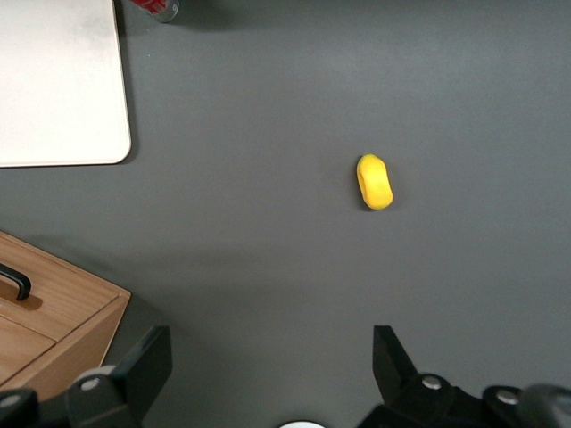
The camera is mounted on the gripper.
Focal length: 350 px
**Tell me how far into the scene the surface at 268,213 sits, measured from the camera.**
Around 22.3in

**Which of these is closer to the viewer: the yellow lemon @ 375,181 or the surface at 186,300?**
The yellow lemon @ 375,181

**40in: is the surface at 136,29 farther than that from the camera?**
No

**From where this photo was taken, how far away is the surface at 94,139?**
Around 20.8in

